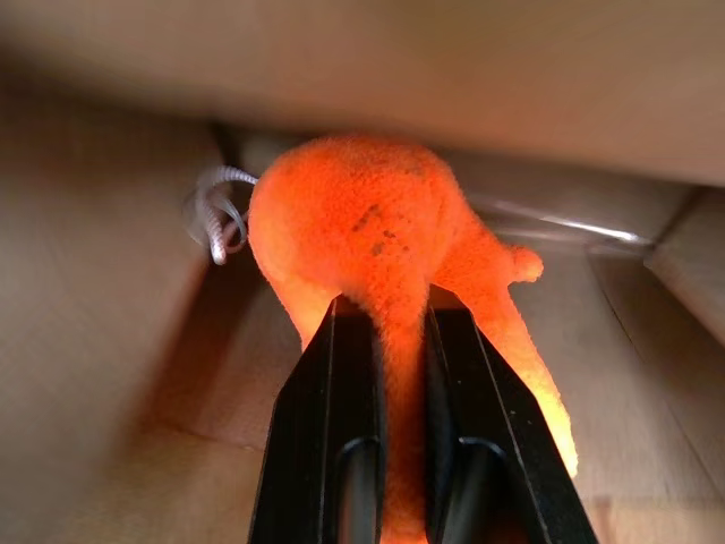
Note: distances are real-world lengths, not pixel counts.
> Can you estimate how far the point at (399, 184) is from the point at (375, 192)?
6mm
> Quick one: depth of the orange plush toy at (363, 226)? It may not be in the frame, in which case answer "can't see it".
87mm
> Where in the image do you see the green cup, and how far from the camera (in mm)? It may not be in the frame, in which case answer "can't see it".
can't see it
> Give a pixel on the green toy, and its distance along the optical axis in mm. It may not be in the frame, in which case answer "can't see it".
can't see it
